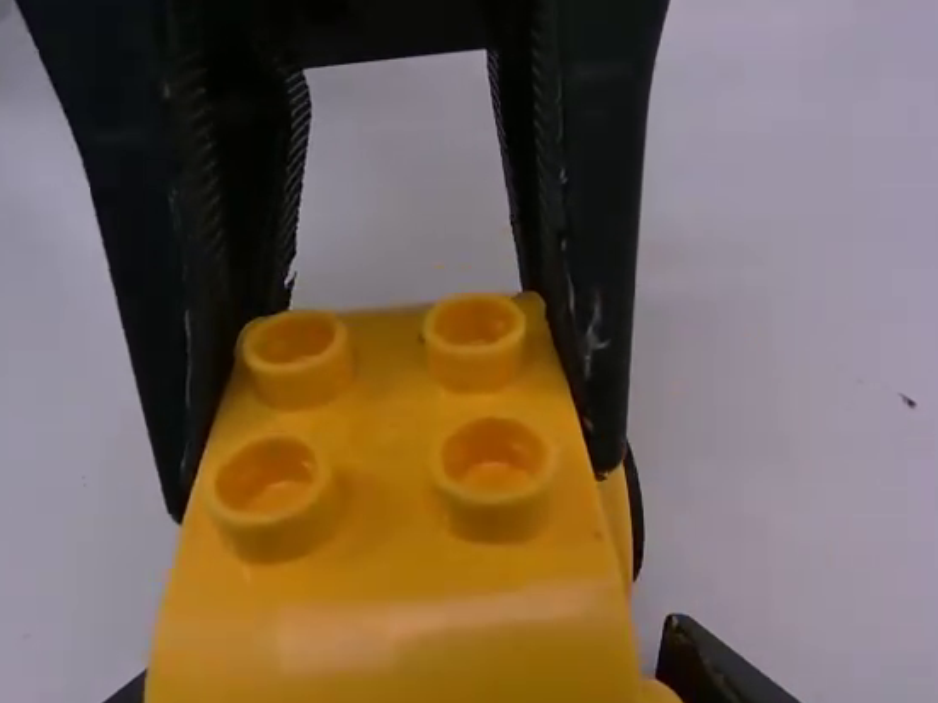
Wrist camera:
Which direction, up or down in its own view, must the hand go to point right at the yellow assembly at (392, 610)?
I'd say up.
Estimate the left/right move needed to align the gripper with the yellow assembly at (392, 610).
Looks like 0.5cm to the left.
